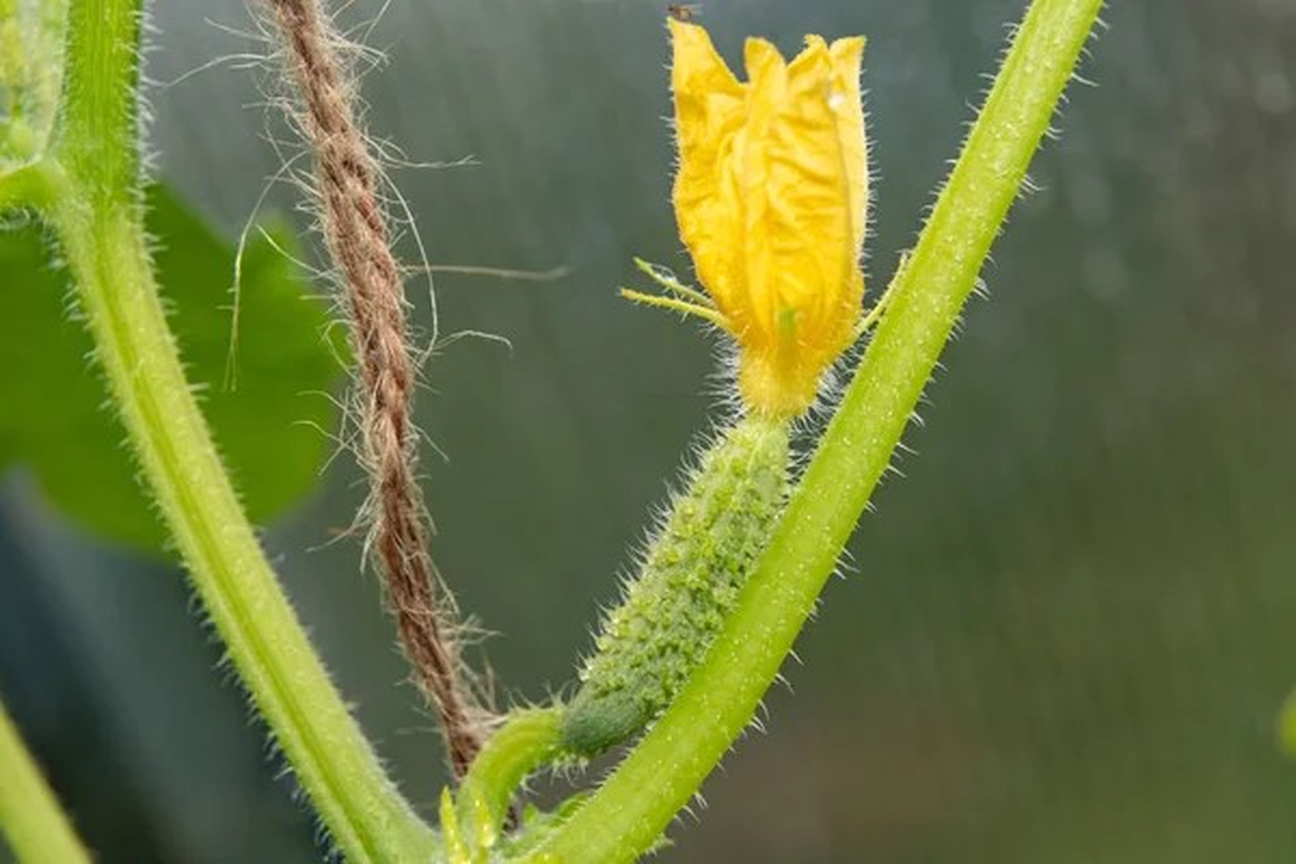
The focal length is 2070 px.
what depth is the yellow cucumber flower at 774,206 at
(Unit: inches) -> about 6.2 in
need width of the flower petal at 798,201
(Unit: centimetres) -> about 0.8 cm
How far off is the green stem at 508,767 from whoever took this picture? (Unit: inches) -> about 6.5 in
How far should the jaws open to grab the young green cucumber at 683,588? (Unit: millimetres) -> about 7 mm
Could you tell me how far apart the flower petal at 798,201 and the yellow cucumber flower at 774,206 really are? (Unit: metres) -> about 0.002 m
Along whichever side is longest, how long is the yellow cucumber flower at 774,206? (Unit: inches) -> about 1.1 in
